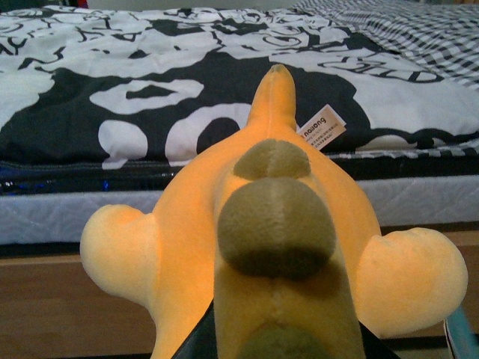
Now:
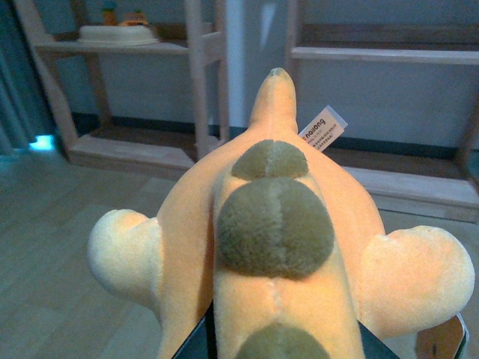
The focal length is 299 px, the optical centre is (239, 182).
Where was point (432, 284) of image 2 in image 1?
moved
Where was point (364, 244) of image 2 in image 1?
moved
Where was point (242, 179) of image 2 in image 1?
moved
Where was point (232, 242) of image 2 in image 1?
moved
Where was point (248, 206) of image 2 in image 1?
moved
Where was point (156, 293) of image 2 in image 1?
moved
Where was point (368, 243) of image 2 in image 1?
moved
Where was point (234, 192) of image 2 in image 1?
moved
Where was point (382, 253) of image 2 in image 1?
moved
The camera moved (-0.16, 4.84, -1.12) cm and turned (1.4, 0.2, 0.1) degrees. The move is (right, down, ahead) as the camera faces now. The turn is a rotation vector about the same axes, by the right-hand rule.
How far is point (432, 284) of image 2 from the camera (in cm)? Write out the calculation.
Same point in image 1: it moved, so can't triangulate
Depth ≈ 11.7 cm
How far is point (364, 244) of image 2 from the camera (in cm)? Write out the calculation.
Same point in image 1: it moved, so can't triangulate
Depth ≈ 12.8 cm
